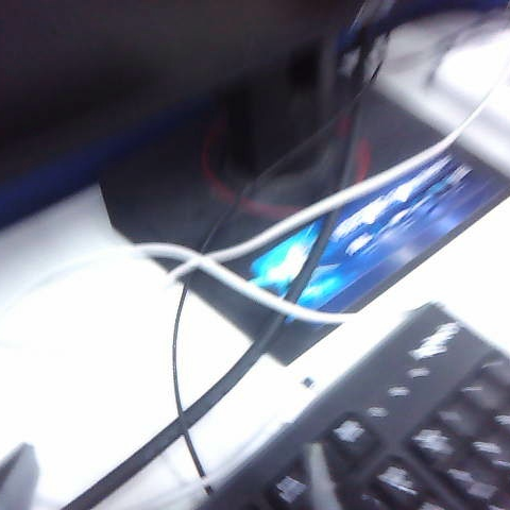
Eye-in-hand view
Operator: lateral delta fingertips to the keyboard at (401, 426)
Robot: Approximately 9.4 cm right.
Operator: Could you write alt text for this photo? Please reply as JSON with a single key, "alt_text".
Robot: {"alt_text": "Blurry view of a white desk with tangled black and white cables, a dark stand base with a blue patterned item on it, and the corner of a black keyboard."}
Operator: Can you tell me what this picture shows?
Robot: It's a blurry close-up of a white desk with black and white cables crossing in front of a dark stand, a glossy blue-patterned item lying on the stand's base, and part of a black keyboard.
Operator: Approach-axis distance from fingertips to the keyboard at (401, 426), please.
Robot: Approx. 9.6 cm.
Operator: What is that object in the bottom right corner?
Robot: It's part of a black keyboard with white markings on its keys.
